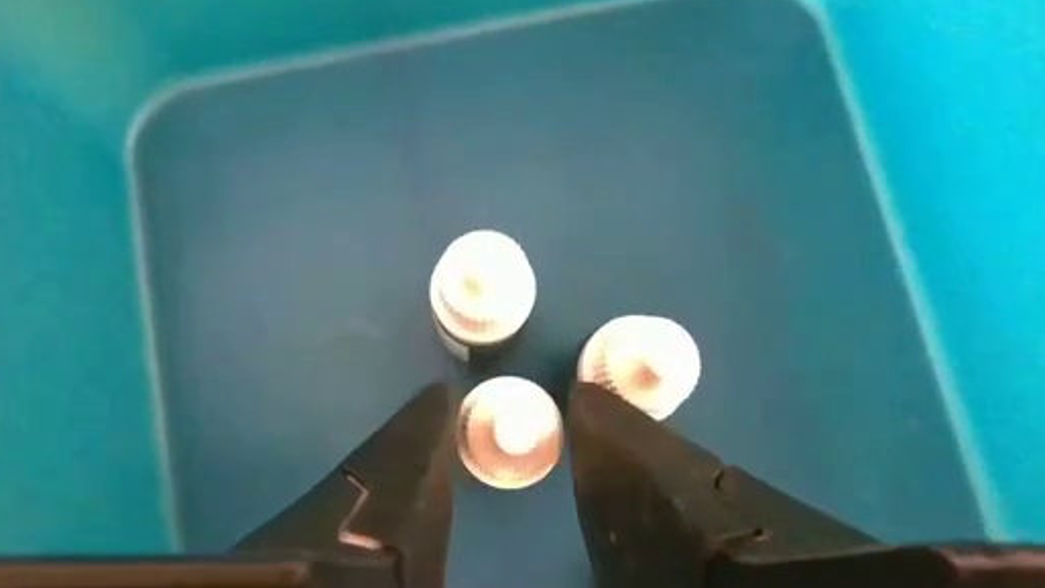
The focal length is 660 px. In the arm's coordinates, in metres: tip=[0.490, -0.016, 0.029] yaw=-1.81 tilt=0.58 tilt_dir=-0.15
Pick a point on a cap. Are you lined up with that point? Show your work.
Cap: pixel (511, 434)
Going straight down, the gripper lands at: (523, 420)
Offset right in the picture ~ -0.001 m
Offset up in the picture ~ -0.002 m
Picture right, in the arm's axes = (cos(yaw), sin(yaw)) = (cos(-1.81), sin(-1.81)) = (-0.237, -0.972)
Picture up, in the arm's axes = (-sin(yaw), cos(yaw)) = (0.972, -0.237)
Move = offset right * picture right + offset up * picture up = -0.001 * (-0.237, -0.972) + (-0.002) * (0.972, -0.237) = (-0.002, 0.001) m
Goal = tip + move = (0.490, -0.016) + (-0.002, 0.001) = (0.488, -0.015) m
Distance to move = sqrt((-0.002)**2 + 0.001**2) = 0.002 m
Lined up (within 0.02 m)? 0.002 < 0.02, so yes
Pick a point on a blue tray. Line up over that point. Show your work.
Blue tray: pixel (17, 249)
Going straight down, the gripper lands at: (523, 420)
Offset right in the picture ~ -0.085 m
Offset up in the picture ~ 0.029 m
Picture right, in the arm's axes = (cos(yaw), sin(yaw)) = (cos(-1.81), sin(-1.81)) = (-0.237, -0.972)
Picture up, in the arm's axes = (-sin(yaw), cos(yaw)) = (0.972, -0.237)
Move = offset right * picture right + offset up * picture up = -0.085 * (-0.237, -0.972) + 0.029 * (0.972, -0.237) = (0.048, 0.076) m
Goal = tip + move = (0.490, -0.016) + (0.048, 0.076) = (0.538, 0.060) m
Distance to move = sqrt(0.048**2 + 0.076**2) = 0.090 m
Lined up before moving (within 0.02 m)? 0.090 >= 0.02, so no
